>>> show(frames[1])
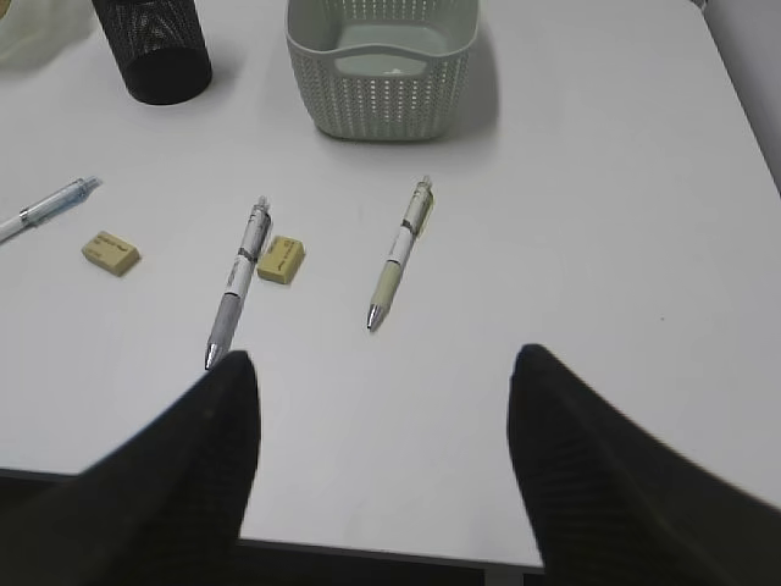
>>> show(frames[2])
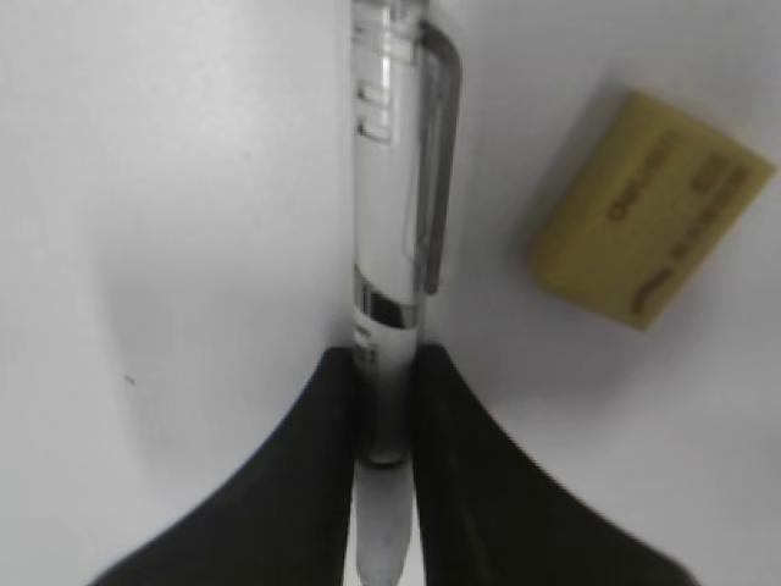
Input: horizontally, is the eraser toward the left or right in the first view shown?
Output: left
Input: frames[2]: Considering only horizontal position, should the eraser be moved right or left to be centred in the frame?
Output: left
